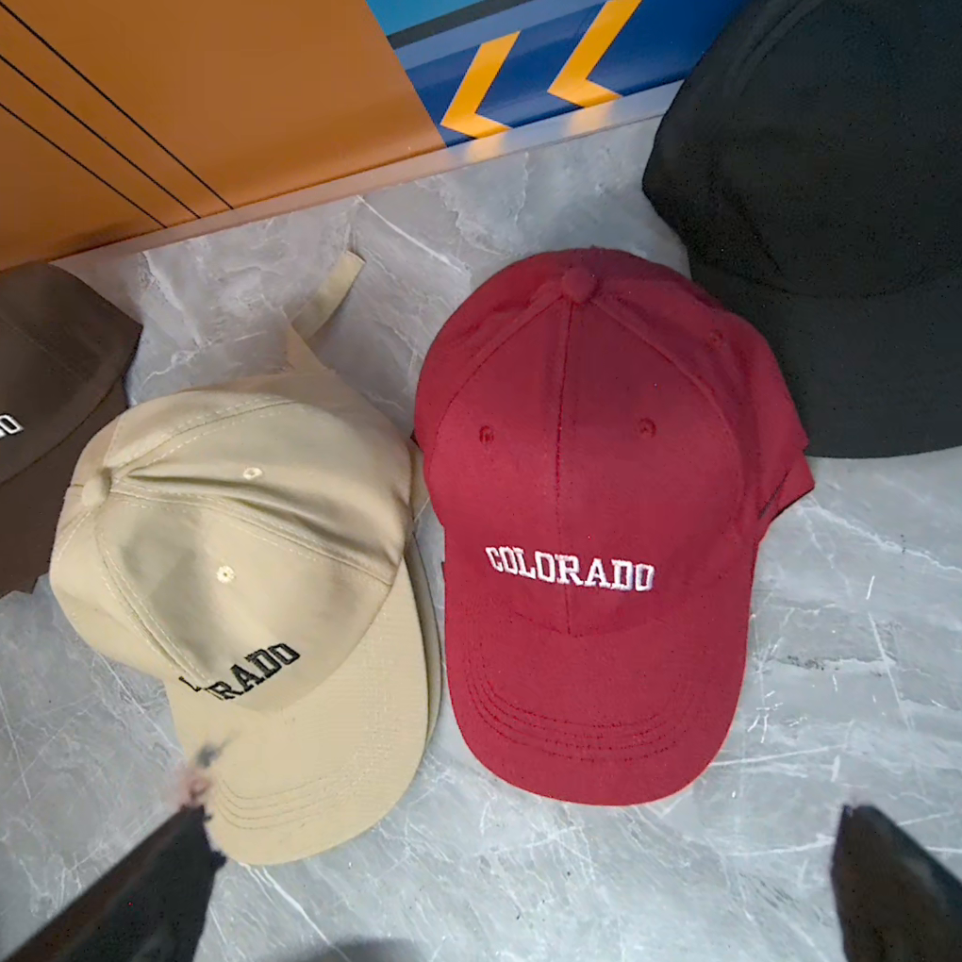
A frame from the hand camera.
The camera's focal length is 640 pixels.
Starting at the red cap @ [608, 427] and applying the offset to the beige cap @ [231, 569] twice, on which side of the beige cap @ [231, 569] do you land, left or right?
left
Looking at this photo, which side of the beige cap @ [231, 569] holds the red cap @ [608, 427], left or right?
right
